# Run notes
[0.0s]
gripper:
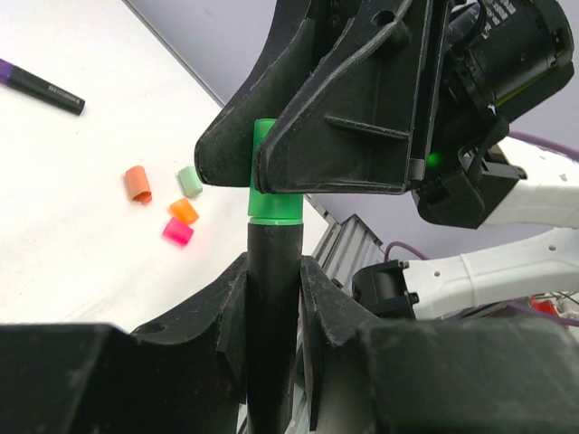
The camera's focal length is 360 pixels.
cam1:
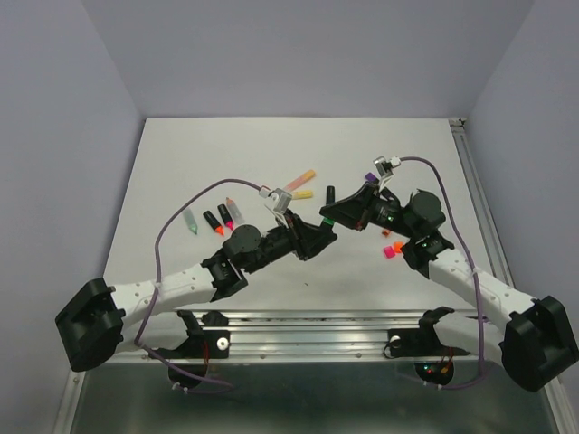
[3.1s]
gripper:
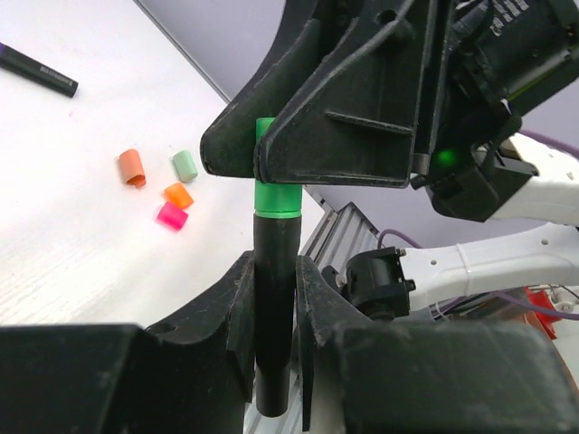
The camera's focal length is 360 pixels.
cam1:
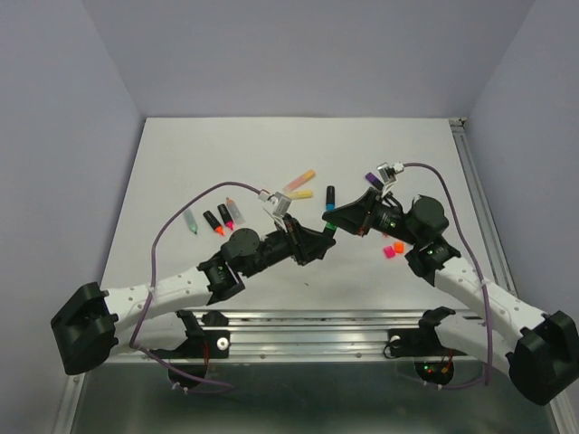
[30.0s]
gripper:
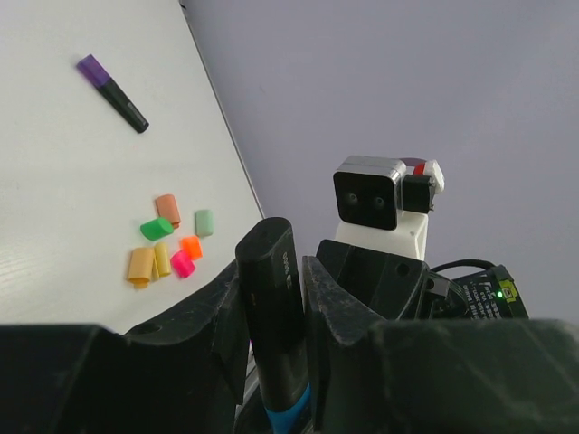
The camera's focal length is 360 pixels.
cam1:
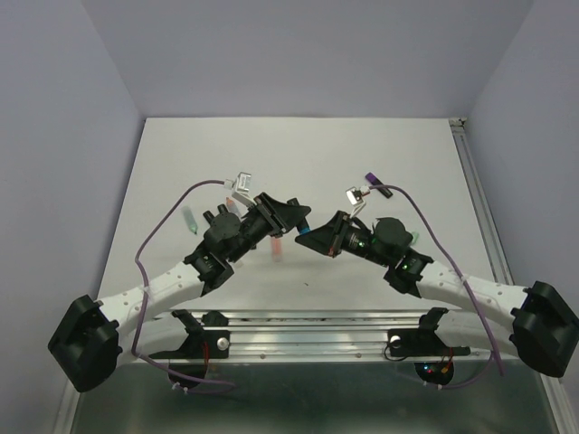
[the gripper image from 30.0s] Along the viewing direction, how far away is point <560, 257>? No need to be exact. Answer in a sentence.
The distance from the camera to point <560, 257> is 0.64 m.
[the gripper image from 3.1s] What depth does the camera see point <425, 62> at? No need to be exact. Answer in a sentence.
From the lens, point <425, 62> is about 0.15 m away.
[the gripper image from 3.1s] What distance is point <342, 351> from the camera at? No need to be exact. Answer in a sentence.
Point <342, 351> has a depth from the camera of 0.03 m.
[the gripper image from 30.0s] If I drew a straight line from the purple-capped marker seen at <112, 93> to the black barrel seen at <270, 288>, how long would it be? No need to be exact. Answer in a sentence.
distance from the purple-capped marker seen at <112, 93> to the black barrel seen at <270, 288> is roughly 0.43 m
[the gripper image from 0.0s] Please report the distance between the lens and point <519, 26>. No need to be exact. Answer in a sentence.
The picture puts point <519, 26> at a depth of 0.18 m.
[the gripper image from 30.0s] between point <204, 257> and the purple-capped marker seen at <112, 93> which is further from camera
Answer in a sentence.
Between point <204, 257> and the purple-capped marker seen at <112, 93>, the greater distance from the camera belongs to point <204, 257>.
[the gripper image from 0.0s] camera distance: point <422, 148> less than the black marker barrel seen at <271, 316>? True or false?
False
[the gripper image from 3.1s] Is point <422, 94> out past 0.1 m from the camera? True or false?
True
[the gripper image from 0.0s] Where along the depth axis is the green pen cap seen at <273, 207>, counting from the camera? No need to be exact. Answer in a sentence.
The distance between the lens and the green pen cap seen at <273, 207> is 0.11 m.
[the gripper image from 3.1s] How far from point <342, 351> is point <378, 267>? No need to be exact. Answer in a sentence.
The direct distance between point <378, 267> and point <342, 351> works out to 0.40 m.
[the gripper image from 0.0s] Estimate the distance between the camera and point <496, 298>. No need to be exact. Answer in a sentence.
The z-distance from the camera to point <496, 298> is 0.38 m.
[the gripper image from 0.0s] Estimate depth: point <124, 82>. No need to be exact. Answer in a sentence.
Point <124, 82> lies at roughly 0.51 m from the camera.
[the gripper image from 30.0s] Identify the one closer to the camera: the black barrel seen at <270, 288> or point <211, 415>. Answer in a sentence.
Comparing how far the black barrel seen at <270, 288> and point <211, 415> are from the camera, the nearer is point <211, 415>.
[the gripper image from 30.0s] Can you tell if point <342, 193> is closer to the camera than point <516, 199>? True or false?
True
